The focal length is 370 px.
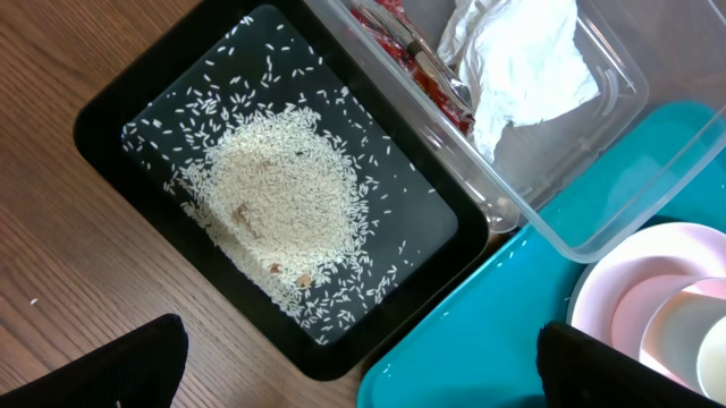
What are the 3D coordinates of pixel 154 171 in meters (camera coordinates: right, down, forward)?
(-0.170, -0.027, 0.297)

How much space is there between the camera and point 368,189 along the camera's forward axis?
315 mm

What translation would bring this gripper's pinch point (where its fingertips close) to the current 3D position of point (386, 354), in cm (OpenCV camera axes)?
(2.0, 9.8, 22.9)

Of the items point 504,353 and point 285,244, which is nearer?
point 285,244

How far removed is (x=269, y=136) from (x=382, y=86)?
0.101 metres

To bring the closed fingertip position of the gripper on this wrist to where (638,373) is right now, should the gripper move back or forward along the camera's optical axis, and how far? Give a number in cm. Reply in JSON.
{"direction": "back", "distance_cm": 3.0}

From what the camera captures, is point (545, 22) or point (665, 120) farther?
point (665, 120)

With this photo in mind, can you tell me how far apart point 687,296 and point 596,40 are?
0.224 meters

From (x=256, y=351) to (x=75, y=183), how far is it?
205mm

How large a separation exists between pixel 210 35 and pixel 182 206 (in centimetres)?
13.7

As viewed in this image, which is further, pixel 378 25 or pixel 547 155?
pixel 547 155

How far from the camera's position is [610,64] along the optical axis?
0.323 meters

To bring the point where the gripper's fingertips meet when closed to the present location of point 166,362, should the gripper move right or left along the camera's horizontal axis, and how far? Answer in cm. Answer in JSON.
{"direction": "left", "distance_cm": 4.6}

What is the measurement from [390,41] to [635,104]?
0.758ft

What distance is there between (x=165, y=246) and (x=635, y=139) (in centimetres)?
42.3

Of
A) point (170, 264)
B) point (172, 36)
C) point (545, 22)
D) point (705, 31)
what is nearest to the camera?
point (172, 36)

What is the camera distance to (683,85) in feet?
1.086

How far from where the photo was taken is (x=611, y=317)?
0.333 m

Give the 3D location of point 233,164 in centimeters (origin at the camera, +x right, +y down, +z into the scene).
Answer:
(-10.8, -3.3, 30.1)

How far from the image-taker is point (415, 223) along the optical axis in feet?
1.059

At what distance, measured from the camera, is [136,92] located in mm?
277

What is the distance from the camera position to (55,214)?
29.6 cm

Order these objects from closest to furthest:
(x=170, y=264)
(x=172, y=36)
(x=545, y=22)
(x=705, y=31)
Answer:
(x=172, y=36) → (x=545, y=22) → (x=170, y=264) → (x=705, y=31)

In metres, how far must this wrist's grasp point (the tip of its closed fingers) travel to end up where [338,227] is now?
0.222

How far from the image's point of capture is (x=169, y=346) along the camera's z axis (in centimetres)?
8.8

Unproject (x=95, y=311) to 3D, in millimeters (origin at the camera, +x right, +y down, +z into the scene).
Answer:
(-227, 89, 307)

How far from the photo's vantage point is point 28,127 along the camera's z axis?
11.34 inches
